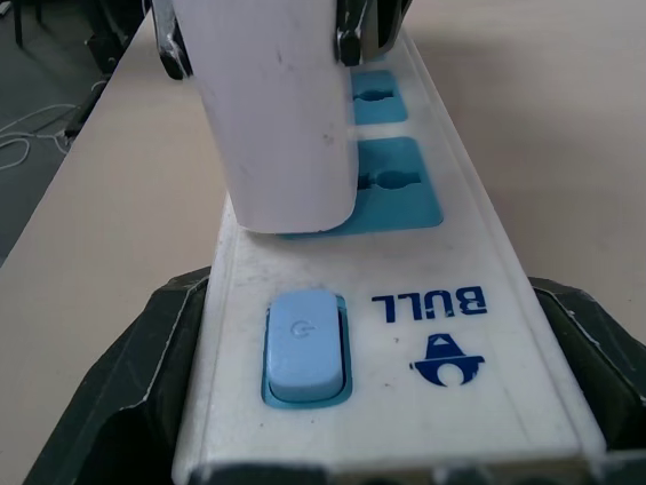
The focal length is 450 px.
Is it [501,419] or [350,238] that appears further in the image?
[350,238]

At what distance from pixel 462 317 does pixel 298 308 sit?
2.6 centimetres

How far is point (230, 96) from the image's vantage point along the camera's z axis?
7.3cm

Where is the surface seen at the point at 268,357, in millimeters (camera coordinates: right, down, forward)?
(-8, 17, 67)

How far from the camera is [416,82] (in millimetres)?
136

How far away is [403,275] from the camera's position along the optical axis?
0.079 meters

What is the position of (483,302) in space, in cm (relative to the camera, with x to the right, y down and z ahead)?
(2.6, 1.0, 7.3)

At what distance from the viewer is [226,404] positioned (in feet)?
0.210

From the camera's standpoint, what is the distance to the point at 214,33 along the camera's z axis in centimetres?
6.7

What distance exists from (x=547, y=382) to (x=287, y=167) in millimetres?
53

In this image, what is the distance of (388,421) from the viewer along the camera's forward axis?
0.062m

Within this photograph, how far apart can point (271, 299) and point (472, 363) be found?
34 millimetres

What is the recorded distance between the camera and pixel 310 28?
0.067m

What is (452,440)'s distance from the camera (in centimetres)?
6.0

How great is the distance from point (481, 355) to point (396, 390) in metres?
0.014
